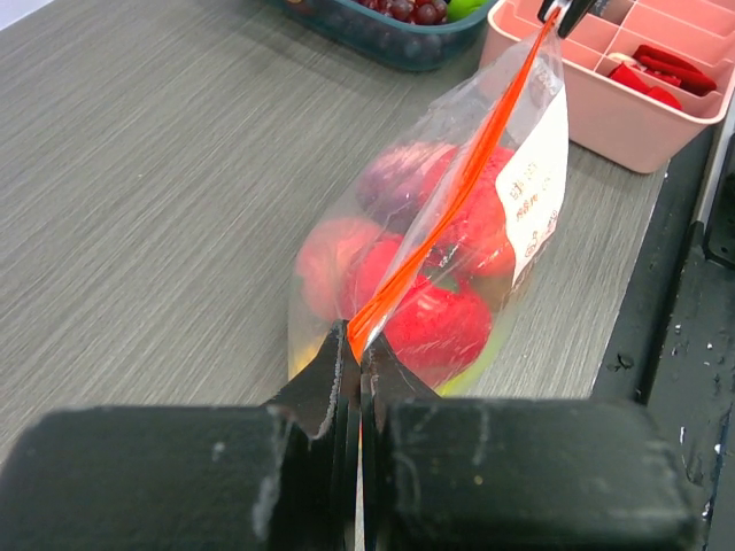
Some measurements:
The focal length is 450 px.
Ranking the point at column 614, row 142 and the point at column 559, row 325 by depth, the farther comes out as the point at column 614, row 142.
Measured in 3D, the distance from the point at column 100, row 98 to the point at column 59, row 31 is 0.120 m.
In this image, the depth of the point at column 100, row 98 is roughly 0.457 m.
